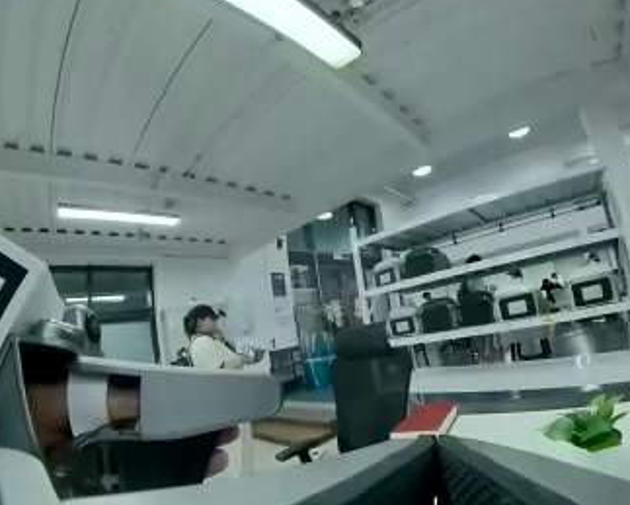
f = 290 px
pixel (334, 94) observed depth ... 2.3 m
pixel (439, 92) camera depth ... 2.2 m
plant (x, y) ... (591, 420)
